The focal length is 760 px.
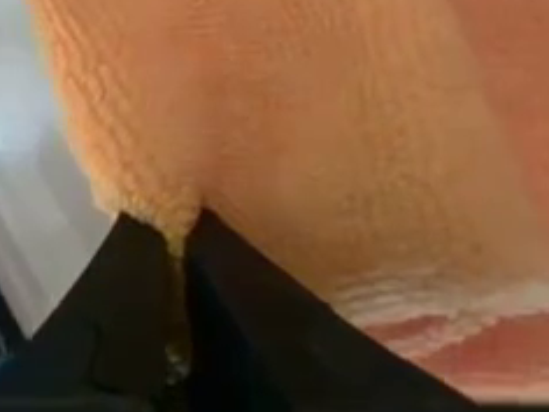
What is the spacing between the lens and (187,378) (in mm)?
92

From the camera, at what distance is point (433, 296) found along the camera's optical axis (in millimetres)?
110

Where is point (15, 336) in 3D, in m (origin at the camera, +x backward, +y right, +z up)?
(-0.489, -0.172, -0.088)

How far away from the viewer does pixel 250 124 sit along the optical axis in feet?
0.35

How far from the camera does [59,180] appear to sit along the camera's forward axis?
0.33m

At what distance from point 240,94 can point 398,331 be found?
0.128 ft

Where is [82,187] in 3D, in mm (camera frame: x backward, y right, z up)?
(-308, -80, 7)

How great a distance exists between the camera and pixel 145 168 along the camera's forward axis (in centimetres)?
10.1

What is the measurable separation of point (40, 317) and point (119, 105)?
0.37m

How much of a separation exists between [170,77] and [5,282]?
0.41 m

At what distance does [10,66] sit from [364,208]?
0.828 feet

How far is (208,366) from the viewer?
0.08 m

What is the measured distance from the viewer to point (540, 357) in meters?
0.13

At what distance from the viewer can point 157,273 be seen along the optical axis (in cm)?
8.3

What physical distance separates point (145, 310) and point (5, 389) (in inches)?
0.71

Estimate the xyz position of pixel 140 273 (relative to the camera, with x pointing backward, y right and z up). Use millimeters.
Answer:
(-82, -15, -7)

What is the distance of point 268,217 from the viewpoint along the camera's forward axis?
105mm
